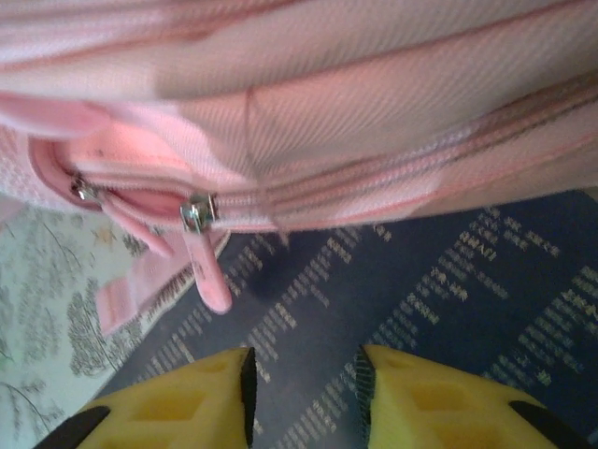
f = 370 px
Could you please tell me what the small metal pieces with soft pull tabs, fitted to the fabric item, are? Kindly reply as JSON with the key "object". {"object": "zipper sliders"}
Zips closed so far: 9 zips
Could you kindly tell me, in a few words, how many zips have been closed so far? 9 zips
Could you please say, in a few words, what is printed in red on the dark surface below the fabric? The printing is pale, not red
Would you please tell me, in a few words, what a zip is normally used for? Opening and closing a bag or pocket
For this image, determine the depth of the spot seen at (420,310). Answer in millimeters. 107 millimetres
